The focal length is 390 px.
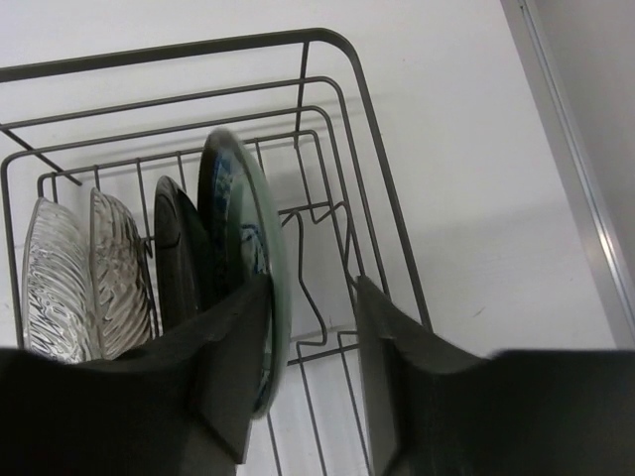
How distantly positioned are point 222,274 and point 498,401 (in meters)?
0.17

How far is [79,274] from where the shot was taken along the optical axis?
0.18 meters

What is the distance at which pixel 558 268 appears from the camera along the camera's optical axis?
0.33 m

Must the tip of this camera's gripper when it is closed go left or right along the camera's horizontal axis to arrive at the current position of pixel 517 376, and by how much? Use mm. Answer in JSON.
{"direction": "right", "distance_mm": 22}

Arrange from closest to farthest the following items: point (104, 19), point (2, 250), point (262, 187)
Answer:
point (262, 187) < point (2, 250) < point (104, 19)

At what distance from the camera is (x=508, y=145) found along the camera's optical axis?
0.35 m

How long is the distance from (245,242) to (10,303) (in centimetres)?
22.9

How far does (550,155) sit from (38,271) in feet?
1.27

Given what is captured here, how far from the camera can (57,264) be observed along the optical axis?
0.578 feet

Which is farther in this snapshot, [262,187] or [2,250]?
[2,250]

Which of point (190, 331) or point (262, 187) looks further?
point (262, 187)

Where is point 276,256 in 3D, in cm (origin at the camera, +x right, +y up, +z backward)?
(-1.9, -0.8, -14.7)

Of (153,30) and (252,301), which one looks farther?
(153,30)

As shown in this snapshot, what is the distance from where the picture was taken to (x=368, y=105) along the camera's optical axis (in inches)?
8.72

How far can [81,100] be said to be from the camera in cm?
31.6

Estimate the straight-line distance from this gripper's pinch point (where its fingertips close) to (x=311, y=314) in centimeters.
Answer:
16.0

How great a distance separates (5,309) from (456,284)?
0.35 m

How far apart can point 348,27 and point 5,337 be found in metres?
0.37

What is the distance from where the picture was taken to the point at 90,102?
0.32 metres

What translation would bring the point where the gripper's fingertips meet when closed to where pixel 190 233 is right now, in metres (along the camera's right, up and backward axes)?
(-0.057, 0.020, -0.031)

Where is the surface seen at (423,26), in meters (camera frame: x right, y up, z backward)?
(0.091, 0.195, -0.361)

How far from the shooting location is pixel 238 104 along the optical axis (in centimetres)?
33.0

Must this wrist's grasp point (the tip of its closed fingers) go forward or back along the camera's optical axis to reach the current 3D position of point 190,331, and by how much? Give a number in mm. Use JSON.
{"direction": "back", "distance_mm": 59}

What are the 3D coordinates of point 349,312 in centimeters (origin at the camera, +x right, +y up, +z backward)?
(1.8, -6.1, -30.6)

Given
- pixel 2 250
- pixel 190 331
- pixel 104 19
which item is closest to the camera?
pixel 190 331

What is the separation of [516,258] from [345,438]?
202 mm

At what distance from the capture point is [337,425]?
0.29 m
